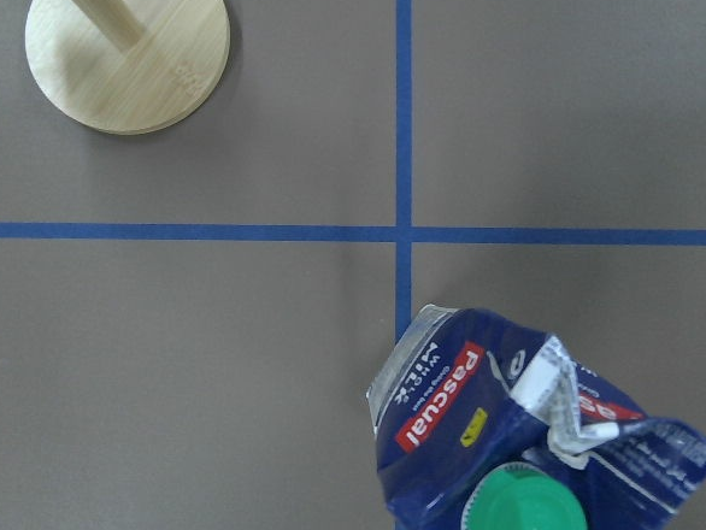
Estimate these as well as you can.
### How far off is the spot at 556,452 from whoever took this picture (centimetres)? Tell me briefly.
The depth of the spot at 556,452 is 15.6 centimetres.

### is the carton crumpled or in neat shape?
crumpled

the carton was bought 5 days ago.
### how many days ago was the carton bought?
5 days ago

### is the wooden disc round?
yes, it is

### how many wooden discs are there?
just one

